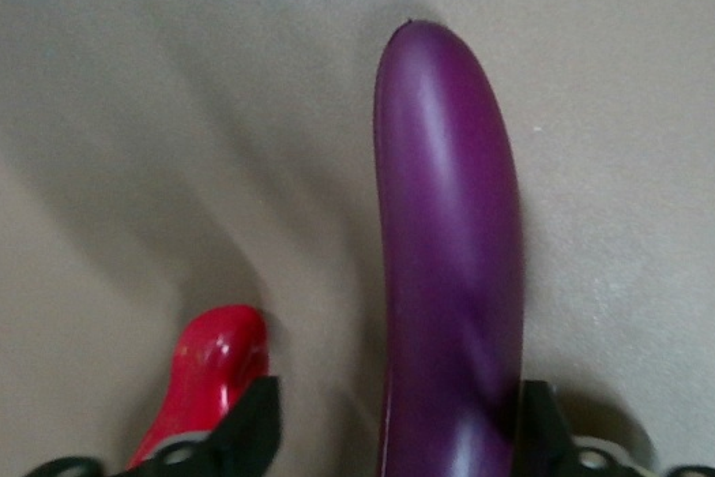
Straight-line range from the fingertips to the eggplant seen at x=448, y=304: six centimetres.
